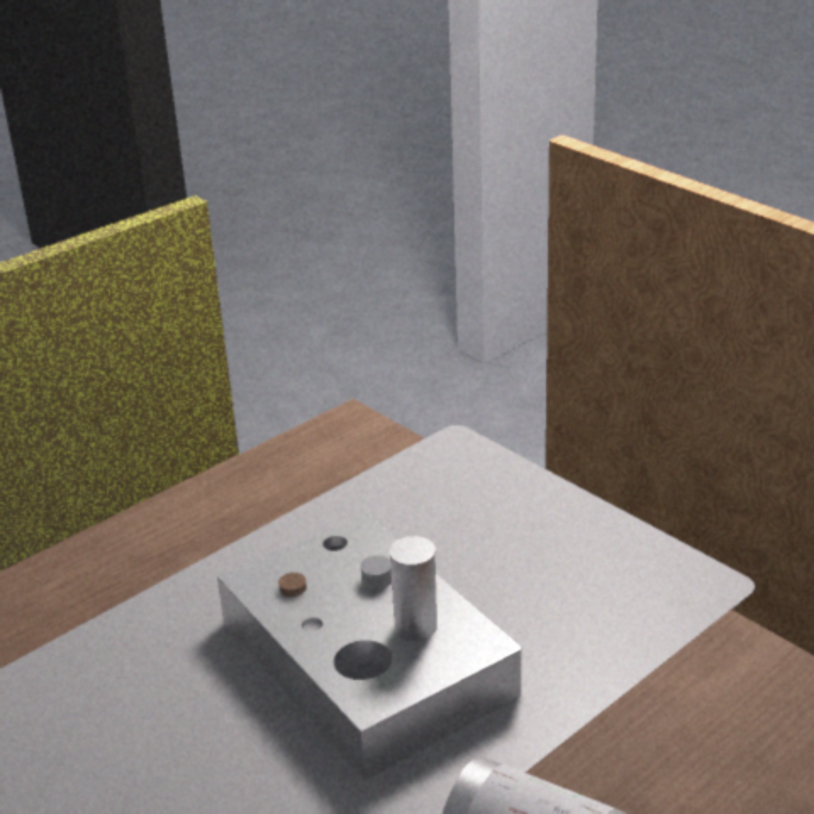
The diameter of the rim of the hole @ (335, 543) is 0.7 in.
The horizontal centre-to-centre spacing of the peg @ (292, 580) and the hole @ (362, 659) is 3.8 in.
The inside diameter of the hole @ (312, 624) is 0.6 in.
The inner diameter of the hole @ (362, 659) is 1.6 in.
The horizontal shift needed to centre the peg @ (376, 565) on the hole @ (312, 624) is 2.5 in.
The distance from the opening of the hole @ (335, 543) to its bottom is 0.4 in.
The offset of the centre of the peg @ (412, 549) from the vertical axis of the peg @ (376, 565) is 2.4 in.
